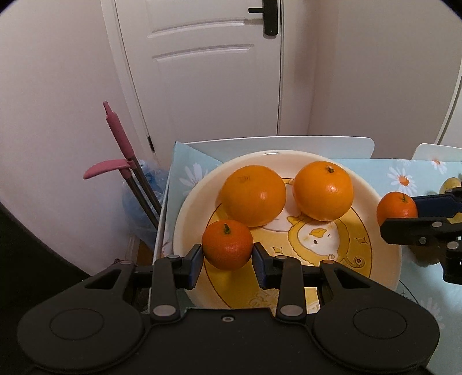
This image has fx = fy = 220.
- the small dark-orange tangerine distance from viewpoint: 0.140 metres
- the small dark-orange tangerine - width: 0.036 metres
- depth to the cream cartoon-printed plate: 0.157 metres
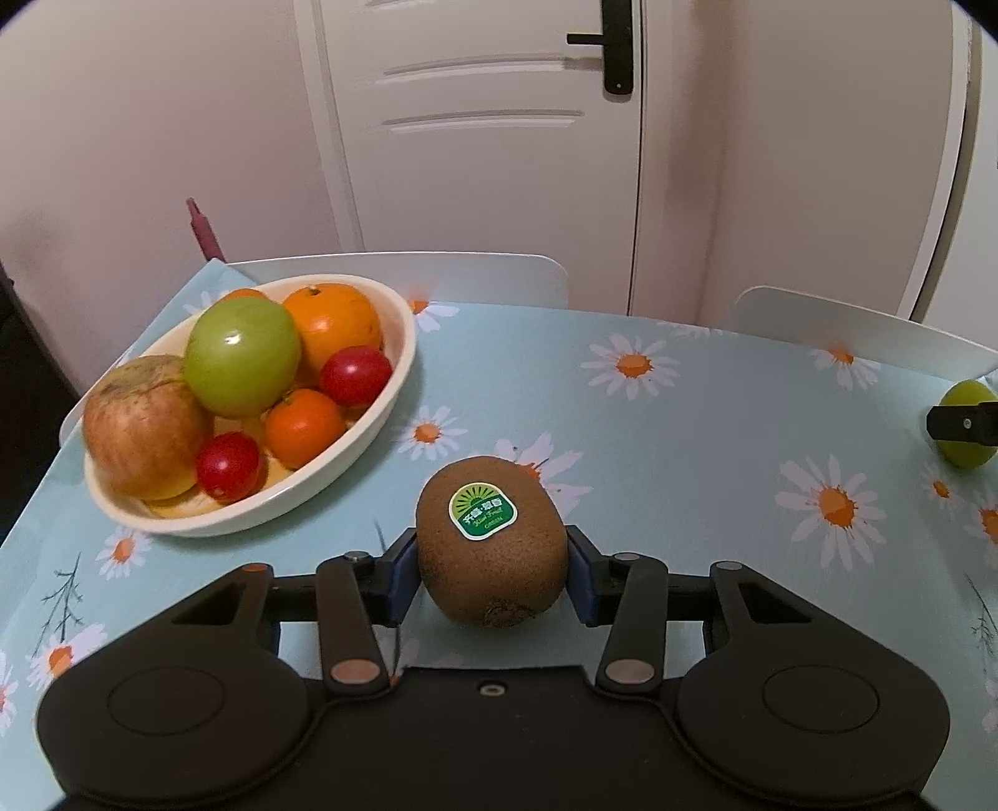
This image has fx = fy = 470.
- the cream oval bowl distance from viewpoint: 0.198 metres
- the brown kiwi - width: 0.042 metres
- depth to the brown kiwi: 0.124 metres
